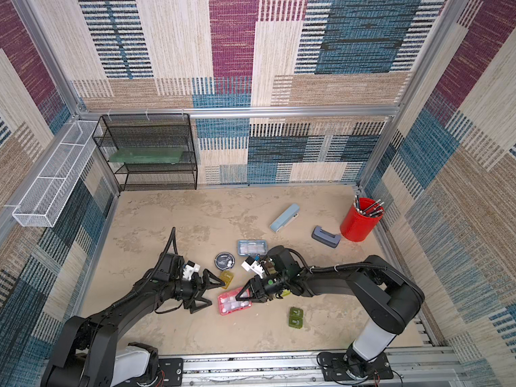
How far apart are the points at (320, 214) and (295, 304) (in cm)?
42.7
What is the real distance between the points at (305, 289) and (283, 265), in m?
0.09
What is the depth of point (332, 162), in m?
1.19
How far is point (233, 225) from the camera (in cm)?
108.7
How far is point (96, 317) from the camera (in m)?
0.47
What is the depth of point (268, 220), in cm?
110.6
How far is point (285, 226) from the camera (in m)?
1.07
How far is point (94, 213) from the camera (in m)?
1.08
